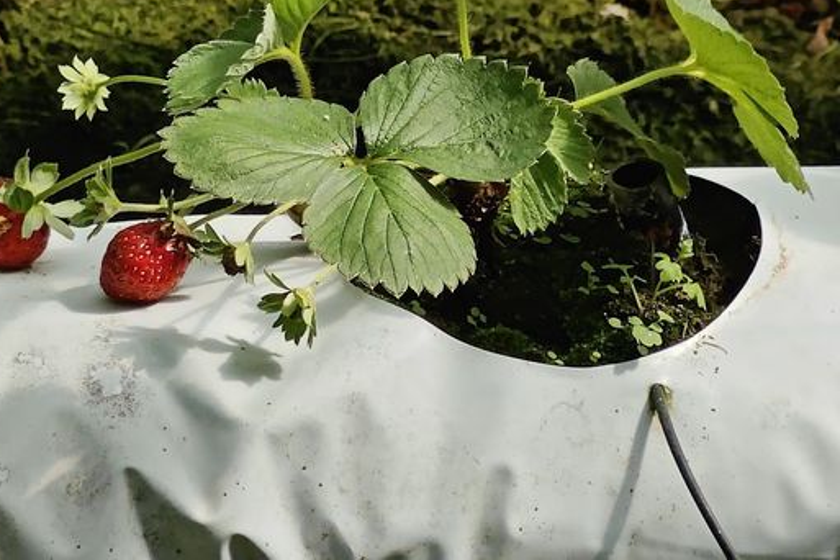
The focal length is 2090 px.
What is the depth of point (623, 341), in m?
0.635
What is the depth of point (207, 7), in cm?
99.4
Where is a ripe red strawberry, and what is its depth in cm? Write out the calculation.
Position in the image: (144, 262)
Edges: (103, 290), (185, 236)
Apparent size = √((185 − 103)² + (290 − 236)²) = 98 px
Real size ≈ 3.0 cm
Depth = focal length × real size / apparent size = 2090 × 3.0 / 98 = 64.0 cm
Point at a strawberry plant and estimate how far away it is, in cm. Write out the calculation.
Position in the image: (405, 105)
Edges: (12, 203), (752, 53)
Apparent size = √((752 − 12)² + (203 − 53)²) = 755 px
Real size ≈ 22.2 cm
Depth = focal length × real size / apparent size = 2090 × 22.2 / 755 = 61.5 cm
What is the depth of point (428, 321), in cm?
64.0
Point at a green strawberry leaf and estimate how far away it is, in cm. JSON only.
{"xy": [736, 76], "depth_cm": 62.4}
